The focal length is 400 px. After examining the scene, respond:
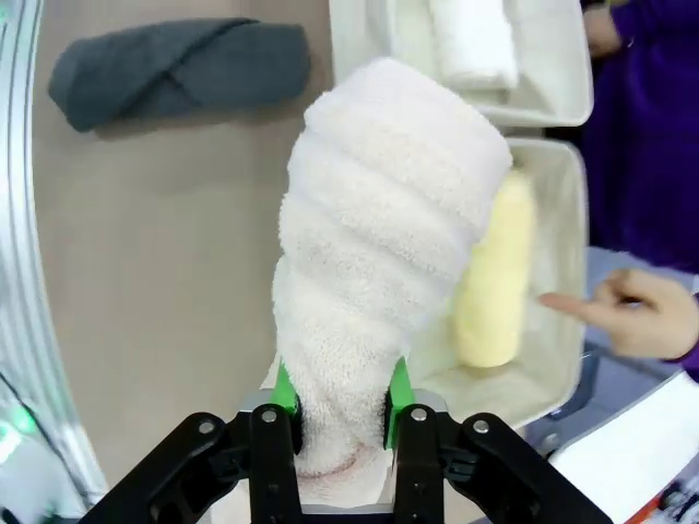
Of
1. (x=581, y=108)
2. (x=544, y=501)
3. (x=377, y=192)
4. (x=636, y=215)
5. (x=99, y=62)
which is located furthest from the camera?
(x=636, y=215)

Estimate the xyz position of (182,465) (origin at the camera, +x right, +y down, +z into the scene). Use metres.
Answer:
(-0.041, 0.048, 0.082)

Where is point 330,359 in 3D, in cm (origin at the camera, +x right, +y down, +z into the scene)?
(-0.6, 2.6, 11.3)

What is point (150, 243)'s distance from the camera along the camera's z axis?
34.0cm

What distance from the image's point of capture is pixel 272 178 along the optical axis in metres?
0.37

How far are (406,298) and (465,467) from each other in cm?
5.2

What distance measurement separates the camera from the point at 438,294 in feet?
0.39

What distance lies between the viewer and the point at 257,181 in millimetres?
364

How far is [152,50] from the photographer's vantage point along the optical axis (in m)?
0.25

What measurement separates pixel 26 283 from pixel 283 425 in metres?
0.54

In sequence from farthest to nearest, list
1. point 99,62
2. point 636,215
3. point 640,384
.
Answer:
point 640,384 → point 636,215 → point 99,62

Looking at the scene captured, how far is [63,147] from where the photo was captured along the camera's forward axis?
0.969 ft

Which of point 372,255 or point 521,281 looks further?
point 521,281

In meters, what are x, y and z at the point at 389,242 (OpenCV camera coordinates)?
(0.011, -0.007, 0.109)

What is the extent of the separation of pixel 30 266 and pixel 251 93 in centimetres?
40.8

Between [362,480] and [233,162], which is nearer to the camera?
[362,480]

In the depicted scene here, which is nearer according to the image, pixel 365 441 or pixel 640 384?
pixel 365 441

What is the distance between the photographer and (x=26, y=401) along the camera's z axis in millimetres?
433

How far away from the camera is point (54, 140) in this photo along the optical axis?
11.42 inches

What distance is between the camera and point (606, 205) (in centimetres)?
54.0

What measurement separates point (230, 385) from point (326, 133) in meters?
0.34

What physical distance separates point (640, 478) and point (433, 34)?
1.33 metres

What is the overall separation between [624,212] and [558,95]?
285mm
